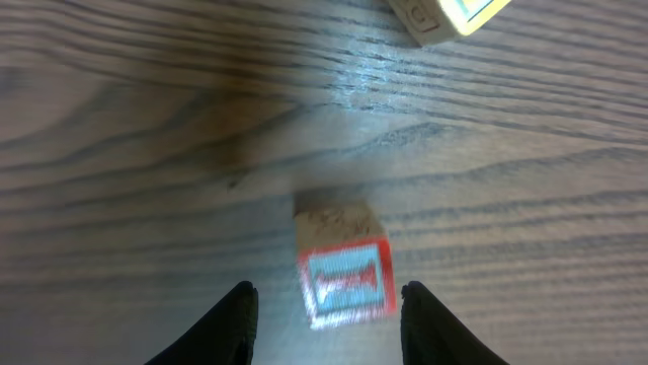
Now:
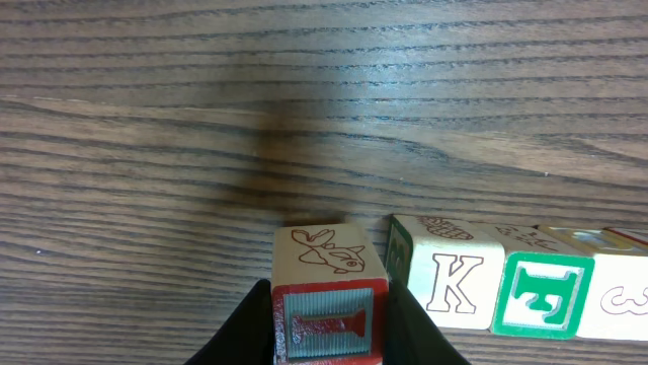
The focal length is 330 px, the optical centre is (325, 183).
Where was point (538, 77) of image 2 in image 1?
[545, 341]
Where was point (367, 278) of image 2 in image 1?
moved
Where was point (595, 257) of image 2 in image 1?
out of view
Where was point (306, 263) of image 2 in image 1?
moved
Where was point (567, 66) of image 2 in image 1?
[567, 334]
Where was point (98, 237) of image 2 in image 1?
out of view
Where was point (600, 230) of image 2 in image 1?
out of view
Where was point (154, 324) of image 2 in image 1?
out of view
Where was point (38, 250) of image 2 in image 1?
out of view
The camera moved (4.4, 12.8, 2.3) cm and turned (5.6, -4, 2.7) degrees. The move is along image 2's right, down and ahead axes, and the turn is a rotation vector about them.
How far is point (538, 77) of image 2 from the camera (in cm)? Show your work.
Same point in image 1: (545, 341)
Lens distortion: small
With the camera's turn undone = (545, 341) rotated by (-5.6, 4, -2.7) degrees = (602, 380)
Shift in y = 380 - 77 = 303 px
Pixels from centre = 380 - 183 = 197 px
Depth = (focal length * move down - pixels from centre * move ahead) / shift = (330 * 12.8 - 197 * 2.3) / 303 = (4224 - 453.1) / 303 = 3770.9 / 303 = 12.4 cm
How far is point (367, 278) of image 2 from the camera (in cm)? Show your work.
Same point in image 1: it moved, so can't triangulate
Depth by eye: about 8.5 cm
